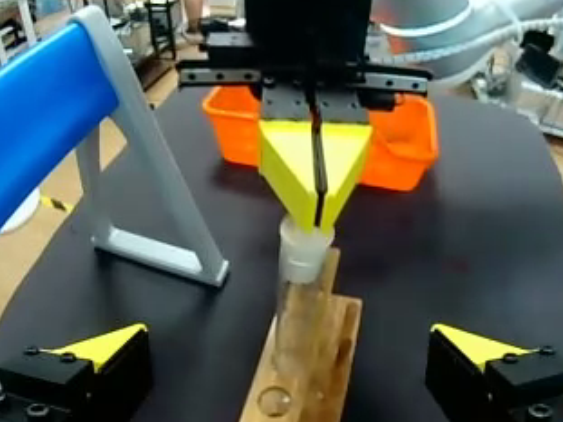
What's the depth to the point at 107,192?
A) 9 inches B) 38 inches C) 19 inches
C) 19 inches
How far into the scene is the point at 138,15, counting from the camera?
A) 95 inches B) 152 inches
A) 95 inches
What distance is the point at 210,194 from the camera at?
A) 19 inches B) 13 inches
A) 19 inches
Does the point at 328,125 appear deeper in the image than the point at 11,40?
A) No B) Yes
A) No
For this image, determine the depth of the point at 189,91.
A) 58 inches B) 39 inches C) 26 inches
C) 26 inches
